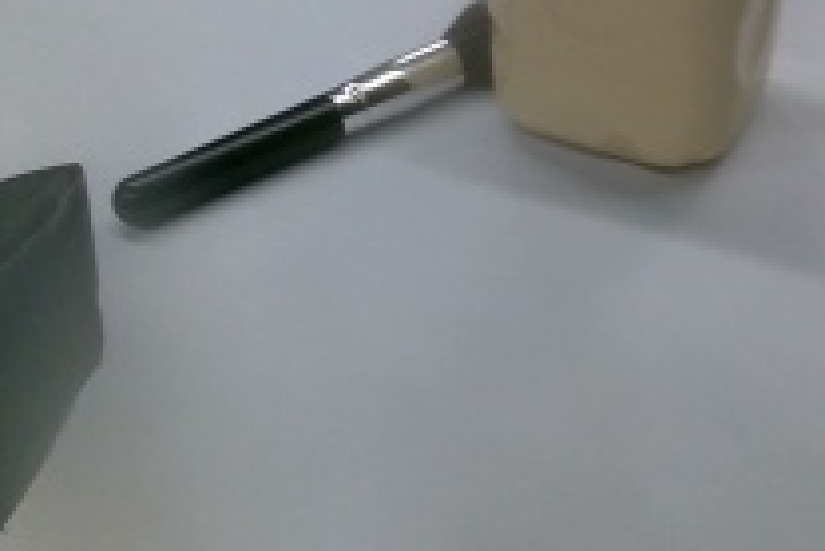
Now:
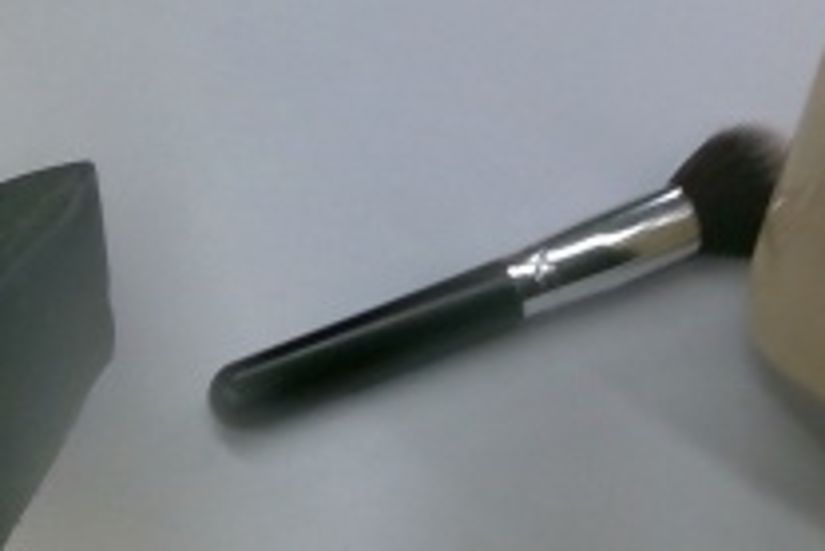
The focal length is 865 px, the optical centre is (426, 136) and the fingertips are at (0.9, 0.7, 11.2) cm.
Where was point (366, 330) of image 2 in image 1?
[228, 147]
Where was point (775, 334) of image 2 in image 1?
[521, 106]
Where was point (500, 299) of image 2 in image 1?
[326, 119]
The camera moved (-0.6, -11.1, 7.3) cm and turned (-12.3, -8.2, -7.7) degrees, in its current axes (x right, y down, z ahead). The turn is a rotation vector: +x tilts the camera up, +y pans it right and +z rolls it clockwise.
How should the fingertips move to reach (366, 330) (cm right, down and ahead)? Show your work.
Match in image 1: (228, 147)
Lens distortion: small
Corrected for the turn = (228, 147) rotated by (12.3, 8.2, 7.7) degrees = (365, -58)
Shift in y = -58 - 330 = -388 px
Pixels from centre = -58 - 136 = -194 px
Depth = (focal length * move down - pixels from centre * move ahead) / shift = (865 * (-11.1) - (-194) * 7.3) / (-388) = (-9601.5 - (-1416.2)) / (-388) = -8185.3 / (-388) = 21.1 cm
Right of the camera = (x - centre x) * depth / focal length = (366 - 426) * 21.1 / 865 = -1.5 cm
Down from the camera = (y - centre y) * depth / focal length = (330 - 136) * 21.1 / 865 = 4.7 cm
From the fingertips = (right, down, depth) - fingertips = (-1.5, 4.7, 21.1) - (0.9, 0.7, 11.2) = (-2.4, 4.0, 9.9) cm
Between the fingers? no
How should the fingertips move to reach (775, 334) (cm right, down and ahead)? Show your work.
Match in image 1: (521, 106)
Lens distortion: small
Corrected for the turn = (521, 106) rotated by (12.3, 8.2, 7.7) degrees = (671, -65)
Shift in y = -65 - 334 = -399 px
Pixels from centre = -65 - 136 = -201 px
Depth = (focal length * move down - pixels from centre * move ahead) / shift = (865 * (-11.1) - (-201) * 7.3) / (-399) = (-9601.5 - (-1467.3)) / (-399) = -8134.2 / (-399) = 20.4 cm
Right of the camera = (x - centre x) * depth / focal length = (775 - 426) * 20.4 / 865 = 8.2 cm
Down from the camera = (y - centre y) * depth / focal length = (334 - 136) * 20.4 / 865 = 4.7 cm
From the fingertips = (right, down, depth) - fingertips = (8.2, 4.7, 20.4) - (0.9, 0.7, 11.2) = (7.3, 4.0, 9.2) cm
Between the fingers? no
